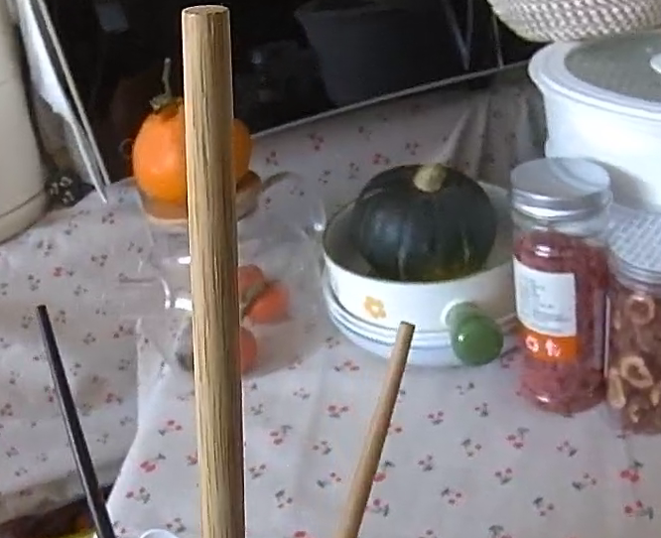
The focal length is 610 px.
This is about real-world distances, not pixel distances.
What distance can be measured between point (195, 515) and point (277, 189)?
0.255 metres

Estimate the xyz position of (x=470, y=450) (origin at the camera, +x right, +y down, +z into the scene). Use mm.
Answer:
(87, 107, 432)

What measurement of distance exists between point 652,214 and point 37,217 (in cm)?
52.7

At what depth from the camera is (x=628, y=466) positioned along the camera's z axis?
396 mm

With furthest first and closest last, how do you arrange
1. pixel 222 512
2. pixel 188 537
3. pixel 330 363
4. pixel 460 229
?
pixel 330 363
pixel 460 229
pixel 188 537
pixel 222 512

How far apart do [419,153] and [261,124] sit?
6.90 inches

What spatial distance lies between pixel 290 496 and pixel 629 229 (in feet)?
0.826

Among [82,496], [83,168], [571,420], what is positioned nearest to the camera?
[571,420]

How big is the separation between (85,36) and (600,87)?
1.228 ft

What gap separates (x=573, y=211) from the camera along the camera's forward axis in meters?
0.383

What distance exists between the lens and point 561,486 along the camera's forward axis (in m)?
0.394

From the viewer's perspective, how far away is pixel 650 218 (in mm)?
395

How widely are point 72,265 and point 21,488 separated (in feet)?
0.736

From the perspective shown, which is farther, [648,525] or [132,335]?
[132,335]

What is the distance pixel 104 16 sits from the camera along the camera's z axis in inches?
21.10

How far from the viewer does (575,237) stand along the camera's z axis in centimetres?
39.0

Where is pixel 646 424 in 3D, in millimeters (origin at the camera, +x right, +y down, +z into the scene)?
(197, 86, 416)

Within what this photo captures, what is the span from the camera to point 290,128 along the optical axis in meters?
0.637

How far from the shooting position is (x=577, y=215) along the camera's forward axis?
383mm

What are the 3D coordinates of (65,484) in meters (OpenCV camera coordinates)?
(-0.264, 0.210, 0.673)

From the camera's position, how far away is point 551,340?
42.0 centimetres

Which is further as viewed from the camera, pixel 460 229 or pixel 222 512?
pixel 460 229

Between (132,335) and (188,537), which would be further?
(132,335)
